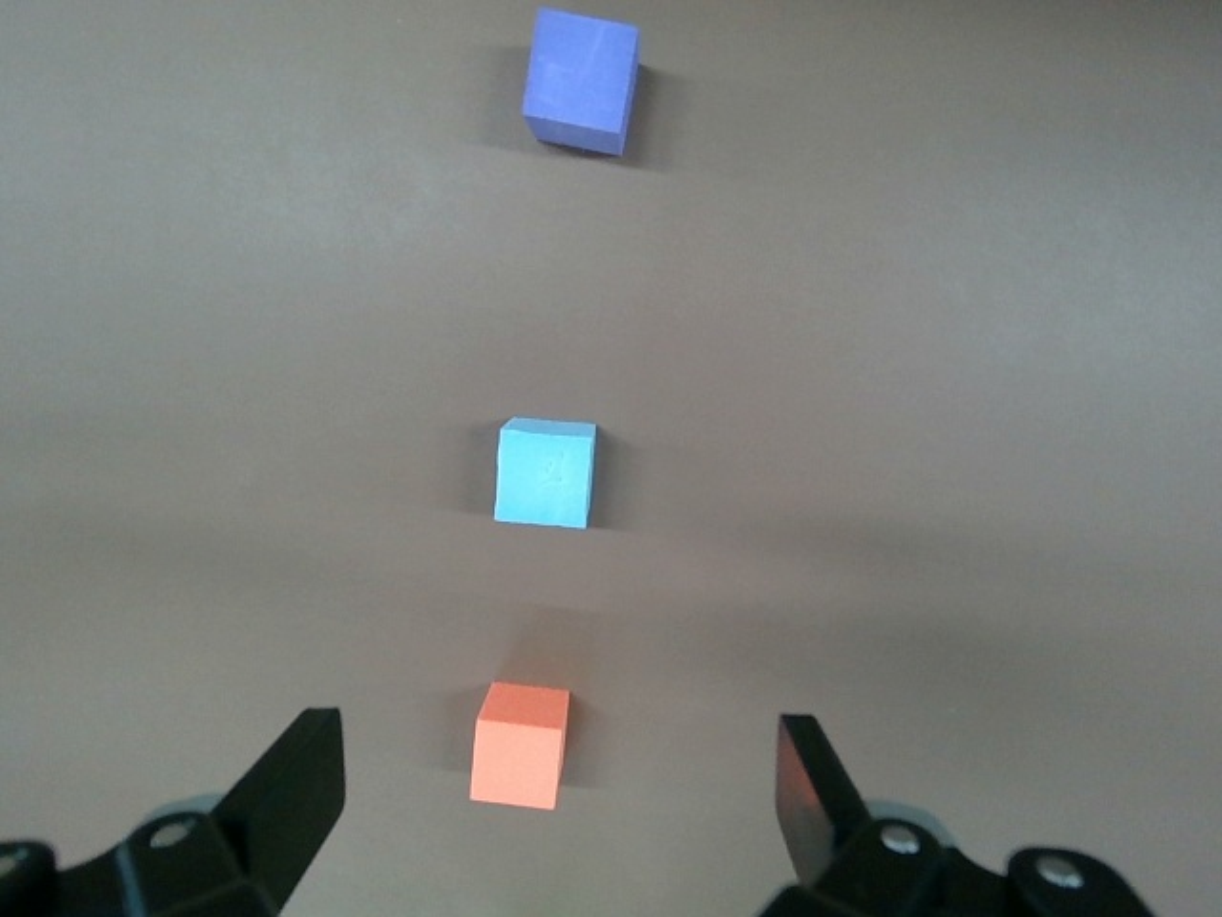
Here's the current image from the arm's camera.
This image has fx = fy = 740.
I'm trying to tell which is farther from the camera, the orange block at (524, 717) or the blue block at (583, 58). the orange block
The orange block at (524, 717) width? about 6.1 cm
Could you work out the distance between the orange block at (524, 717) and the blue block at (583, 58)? about 42.9 cm
